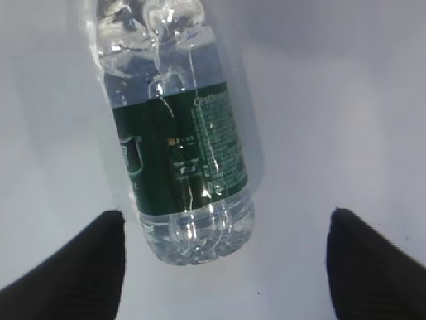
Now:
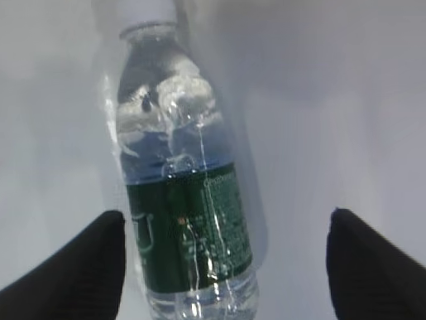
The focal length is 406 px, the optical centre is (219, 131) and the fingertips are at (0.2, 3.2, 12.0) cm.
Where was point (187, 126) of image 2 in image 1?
[174, 42]
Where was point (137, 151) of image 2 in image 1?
[121, 70]
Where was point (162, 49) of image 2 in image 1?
out of view
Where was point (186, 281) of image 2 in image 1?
[179, 202]
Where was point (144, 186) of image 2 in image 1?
[130, 107]
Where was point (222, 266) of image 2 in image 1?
[215, 186]
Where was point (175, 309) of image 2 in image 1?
[169, 230]
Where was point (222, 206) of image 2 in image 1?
[214, 126]
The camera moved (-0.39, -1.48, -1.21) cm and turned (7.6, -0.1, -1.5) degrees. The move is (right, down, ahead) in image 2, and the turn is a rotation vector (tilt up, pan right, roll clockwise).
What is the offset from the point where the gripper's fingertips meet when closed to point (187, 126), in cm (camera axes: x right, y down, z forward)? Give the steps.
Same point in image 1: (174, 42)
Lens distortion: small
With the camera's turn undone = (174, 42) rotated by (-7.6, 0.1, 1.5) degrees = (177, 96)
Shift in y = 96 − 126 = -30 px
Pixels from centre = 96 − 131 = -35 px
Depth = (focal length × move down − pixels from centre × move ahead) ÷ shift = (406 × (-1.48) − (-35) × (-1.21)) ÷ (-30) = (-600.88 − 42.35) ÷ (-30) = -643.23 ÷ (-30) = 21.4 cm
Right of the camera = (x − centre x) × depth ÷ focal length = (187 − 219) × 21.4 ÷ 406 = -1.7 cm
Down from the camera = (y − centre y) × depth ÷ focal length = (126 − 131) × 21.4 ÷ 406 = -0.3 cm
Offset = (right, down, depth) − fingertips = (-1.7, -0.3, 21.4) − (0.2, 3.2, 12.0) = (-1.9, -3.5, 9.4) cm
Is that point where the fingertips would close? no
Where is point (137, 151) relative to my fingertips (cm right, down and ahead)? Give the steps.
Same point in image 1: (121, 70)
Lens distortion: small
With the camera's turn undone = (121, 70) rotated by (-7.6, 0.1, 1.5) degrees = (124, 122)
Shift in y = 122 − 151 = -29 px
Pixels from centre = 122 − 131 = -9 px
Depth = (focal length × move down − pixels from centre × move ahead) ÷ shift = (406 × (-1.48) − (-9) × (-1.21)) ÷ (-29) = (-600.88 − 10.89) ÷ (-29) = -611.77 ÷ (-29) = 21.1 cm
Right of the camera = (x − centre x) × depth ÷ focal length = (137 − 219) × 21.1 ÷ 406 = -4.3 cm
Down from the camera = (y − centre y) × depth ÷ focal length = (151 − 131) × 21.1 ÷ 406 = 1.0 cm
Offset = (right, down, depth) − fingertips = (-4.3, 1.0, 21.1) − (0.2, 3.2, 12.0) = (-4.5, -2.2, 9.1) cm
Is that point where the fingertips would close? no
